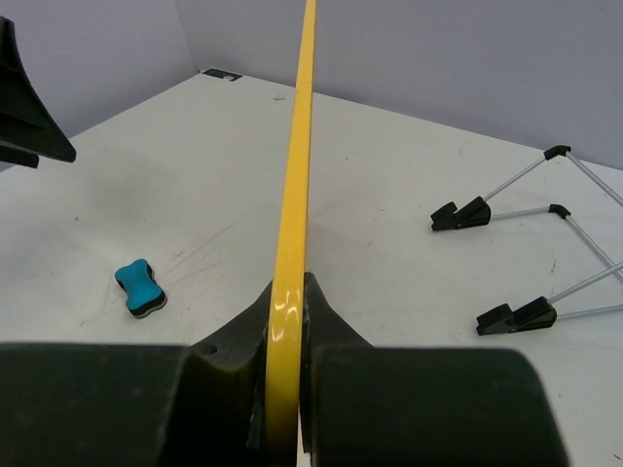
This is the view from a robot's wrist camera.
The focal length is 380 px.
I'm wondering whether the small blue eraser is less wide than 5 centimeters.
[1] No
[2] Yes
2
